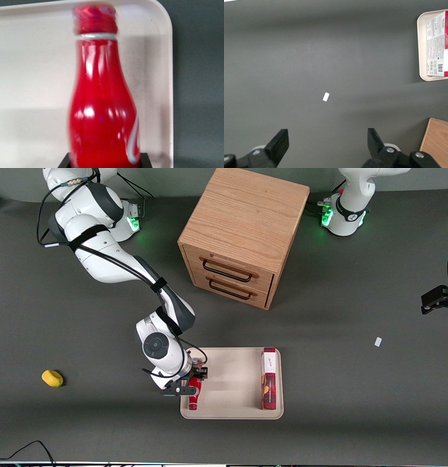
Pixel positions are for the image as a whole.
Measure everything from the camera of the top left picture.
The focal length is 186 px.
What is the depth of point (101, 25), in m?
0.116
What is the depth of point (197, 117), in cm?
17.7
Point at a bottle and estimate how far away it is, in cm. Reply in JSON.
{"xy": [102, 122], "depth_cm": 11.6}
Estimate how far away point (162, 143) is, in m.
0.181
